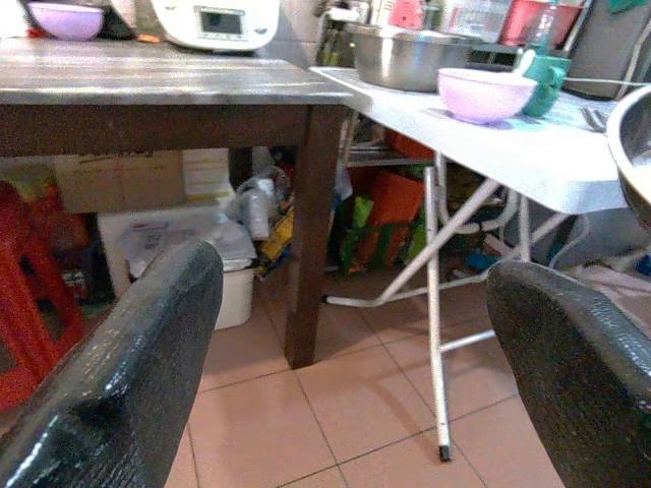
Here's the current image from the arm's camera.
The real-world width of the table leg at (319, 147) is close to 72 mm.
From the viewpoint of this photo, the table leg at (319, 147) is 768 mm away.
